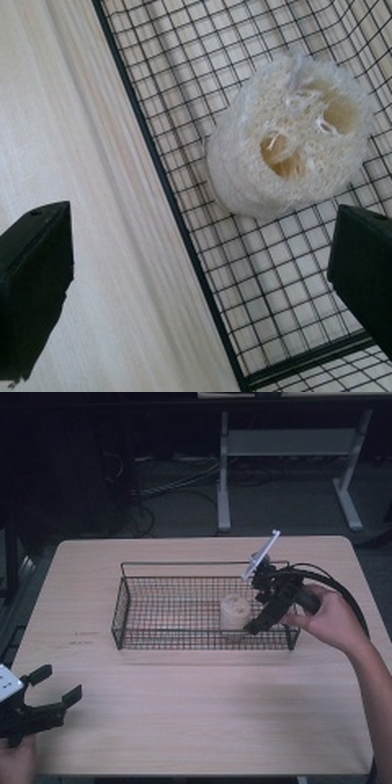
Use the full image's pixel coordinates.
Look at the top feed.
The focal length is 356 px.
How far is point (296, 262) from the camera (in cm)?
22.0
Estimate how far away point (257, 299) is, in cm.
21.8
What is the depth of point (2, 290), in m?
0.063
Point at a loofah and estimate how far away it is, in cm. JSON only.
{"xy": [290, 136], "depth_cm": 14.7}
